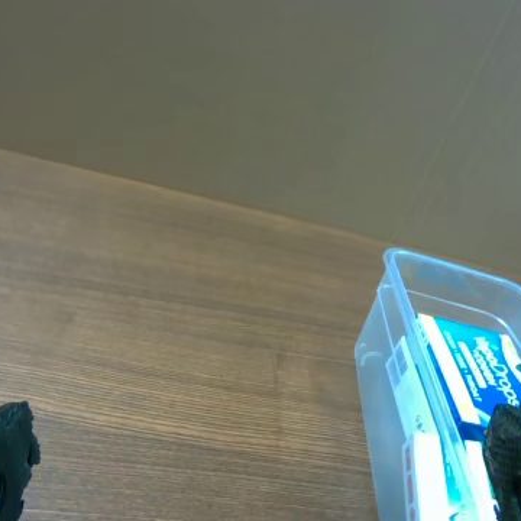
### fingertips to the container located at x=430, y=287, forward component along the approach axis only? Use m.
0.273 m

### How far do I need to slide sideways to line up with the container? Use m.
Right by 0.140 m

